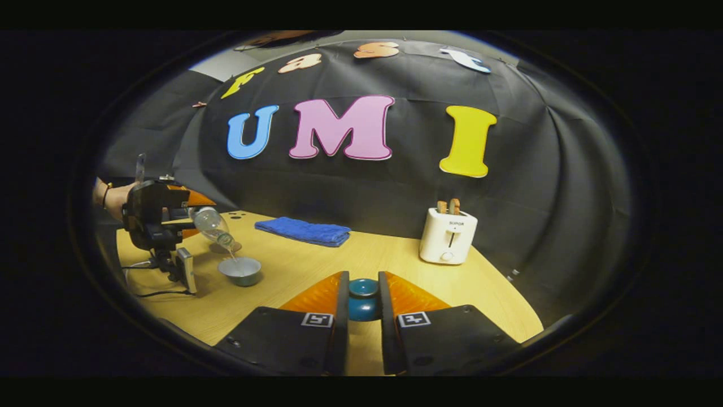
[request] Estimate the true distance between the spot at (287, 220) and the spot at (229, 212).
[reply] 42.8 centimetres.
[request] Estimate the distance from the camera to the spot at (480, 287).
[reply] 27.3 centimetres.
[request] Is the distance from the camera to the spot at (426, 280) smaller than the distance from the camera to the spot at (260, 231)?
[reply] Yes.
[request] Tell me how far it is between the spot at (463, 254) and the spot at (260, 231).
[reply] 65.3 centimetres.
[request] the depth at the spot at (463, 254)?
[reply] 37.4 centimetres.
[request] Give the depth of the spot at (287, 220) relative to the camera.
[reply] 66.0 centimetres.
